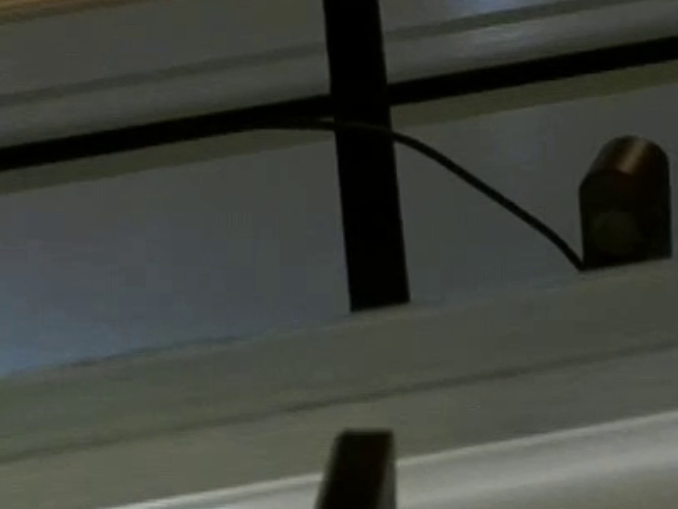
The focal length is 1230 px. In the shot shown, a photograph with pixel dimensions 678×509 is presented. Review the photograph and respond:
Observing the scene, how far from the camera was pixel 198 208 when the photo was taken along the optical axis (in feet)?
4.890

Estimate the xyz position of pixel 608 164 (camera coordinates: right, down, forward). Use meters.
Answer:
(0.108, -0.036, 0.485)

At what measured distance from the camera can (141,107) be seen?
1.401 meters

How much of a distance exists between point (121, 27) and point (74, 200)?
9.09 inches

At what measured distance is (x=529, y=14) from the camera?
1.350 m

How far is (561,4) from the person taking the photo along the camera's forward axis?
4.398 feet

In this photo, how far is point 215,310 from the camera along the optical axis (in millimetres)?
1615

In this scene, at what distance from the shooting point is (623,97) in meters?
1.414

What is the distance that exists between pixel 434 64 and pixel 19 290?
580mm

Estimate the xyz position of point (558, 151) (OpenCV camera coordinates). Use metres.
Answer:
(0.265, -0.125, 1.468)

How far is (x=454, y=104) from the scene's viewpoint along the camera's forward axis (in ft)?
4.666

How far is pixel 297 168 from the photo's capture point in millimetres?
1456

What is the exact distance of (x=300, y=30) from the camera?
1342mm

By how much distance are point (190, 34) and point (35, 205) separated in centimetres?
28.6

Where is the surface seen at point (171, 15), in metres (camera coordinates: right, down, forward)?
(-0.169, -0.246, 1.319)
